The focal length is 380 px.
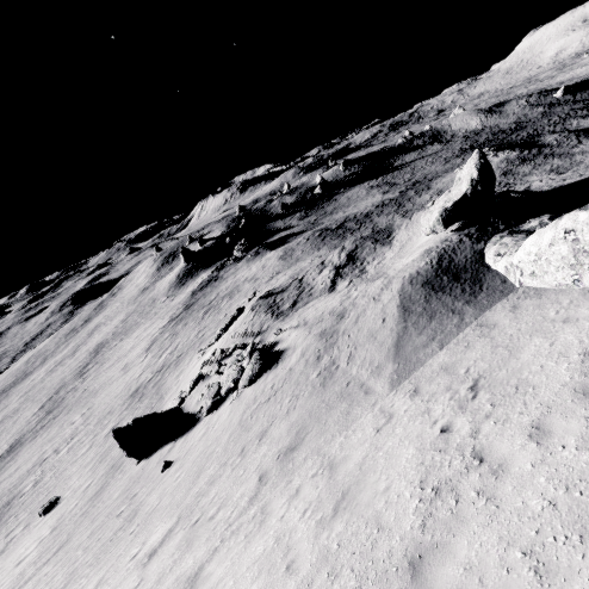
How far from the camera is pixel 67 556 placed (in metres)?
16.8

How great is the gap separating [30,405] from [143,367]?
28950 millimetres

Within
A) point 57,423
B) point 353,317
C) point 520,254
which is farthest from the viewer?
point 57,423

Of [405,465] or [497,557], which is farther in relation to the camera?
[405,465]

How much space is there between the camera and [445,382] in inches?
382

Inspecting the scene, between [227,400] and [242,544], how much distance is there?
10466 millimetres

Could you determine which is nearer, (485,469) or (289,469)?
(485,469)

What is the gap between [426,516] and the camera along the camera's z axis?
6.02 meters

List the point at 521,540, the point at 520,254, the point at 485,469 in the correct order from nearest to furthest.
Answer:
1. the point at 521,540
2. the point at 485,469
3. the point at 520,254

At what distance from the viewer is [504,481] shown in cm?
561

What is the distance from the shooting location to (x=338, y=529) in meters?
7.16

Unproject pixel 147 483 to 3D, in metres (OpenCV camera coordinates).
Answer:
(-6.76, 8.83, 17.97)

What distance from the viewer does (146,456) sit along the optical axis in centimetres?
2201

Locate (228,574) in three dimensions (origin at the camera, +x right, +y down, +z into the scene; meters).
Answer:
(-1.43, 6.14, 8.22)

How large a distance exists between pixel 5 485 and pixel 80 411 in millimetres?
8687

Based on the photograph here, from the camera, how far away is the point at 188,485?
47.1 feet

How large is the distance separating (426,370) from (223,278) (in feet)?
173

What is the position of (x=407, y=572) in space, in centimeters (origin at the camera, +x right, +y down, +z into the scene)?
(166, 409, 528)

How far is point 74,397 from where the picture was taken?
4968 centimetres

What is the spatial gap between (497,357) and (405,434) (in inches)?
121

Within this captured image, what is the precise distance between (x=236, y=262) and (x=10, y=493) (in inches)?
1603

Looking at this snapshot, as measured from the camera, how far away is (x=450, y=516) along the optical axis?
5692mm

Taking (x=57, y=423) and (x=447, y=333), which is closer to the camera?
(x=447, y=333)
